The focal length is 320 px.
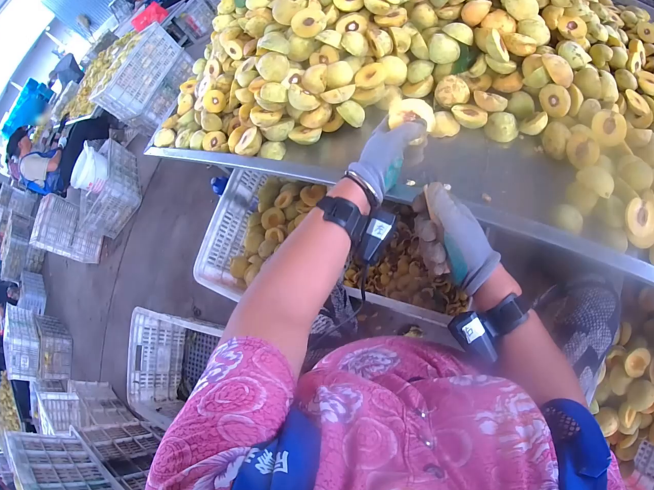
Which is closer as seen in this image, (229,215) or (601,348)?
(601,348)

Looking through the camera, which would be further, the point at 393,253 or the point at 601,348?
the point at 393,253

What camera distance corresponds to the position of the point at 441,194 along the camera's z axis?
13.52 inches

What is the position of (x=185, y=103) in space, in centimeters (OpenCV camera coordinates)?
(-42.3, -41.1, 77.8)

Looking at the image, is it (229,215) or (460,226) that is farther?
(229,215)

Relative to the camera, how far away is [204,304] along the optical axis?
1.14 meters

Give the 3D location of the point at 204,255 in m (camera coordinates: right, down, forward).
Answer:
(-0.351, 0.024, 0.845)

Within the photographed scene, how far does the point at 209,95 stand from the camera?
692mm

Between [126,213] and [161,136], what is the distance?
0.96m

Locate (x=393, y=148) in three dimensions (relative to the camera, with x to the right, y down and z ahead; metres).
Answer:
(0.085, -0.129, 0.397)

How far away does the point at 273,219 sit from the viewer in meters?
0.91

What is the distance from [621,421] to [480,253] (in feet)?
1.75

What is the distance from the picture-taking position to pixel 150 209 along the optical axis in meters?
1.47

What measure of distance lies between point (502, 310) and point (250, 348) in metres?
0.26

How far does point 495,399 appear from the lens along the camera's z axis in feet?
0.72

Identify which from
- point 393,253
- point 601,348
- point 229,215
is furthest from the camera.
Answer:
point 229,215

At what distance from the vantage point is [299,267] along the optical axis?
1.122 ft

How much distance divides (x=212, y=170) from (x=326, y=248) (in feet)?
3.95

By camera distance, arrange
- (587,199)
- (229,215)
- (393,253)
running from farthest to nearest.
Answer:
(229,215), (393,253), (587,199)

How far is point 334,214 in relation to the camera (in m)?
0.38

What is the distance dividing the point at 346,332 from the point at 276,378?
11.44 inches

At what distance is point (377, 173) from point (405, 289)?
0.36 m

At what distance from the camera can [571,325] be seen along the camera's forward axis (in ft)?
0.95
